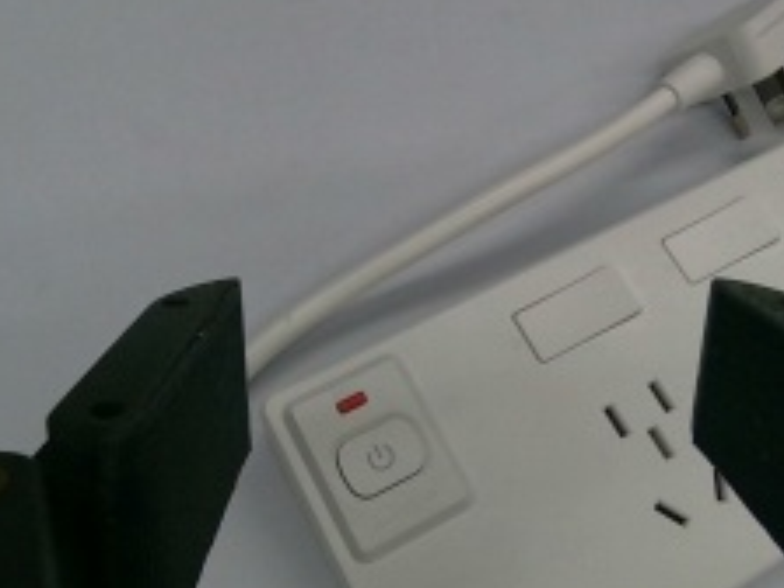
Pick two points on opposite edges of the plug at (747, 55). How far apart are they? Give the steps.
Actual size: about 3.5 cm
Edges: (728, 16), (781, 123)
Apparent size = sqrt((781 - 728)^2 + (123 - 16)^2) = 119 px
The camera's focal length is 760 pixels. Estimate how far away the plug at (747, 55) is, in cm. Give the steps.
Distance from the camera = focal length * actual size / apparent size = 760 * 3.5 / 119 = 22.4 cm
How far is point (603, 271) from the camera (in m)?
0.186
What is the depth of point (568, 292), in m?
0.184
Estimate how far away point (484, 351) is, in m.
0.178
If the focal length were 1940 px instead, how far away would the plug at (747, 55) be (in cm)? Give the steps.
Distance from the camera = focal length * actual size / apparent size = 1940 * 3.5 / 119 = 57.1 cm
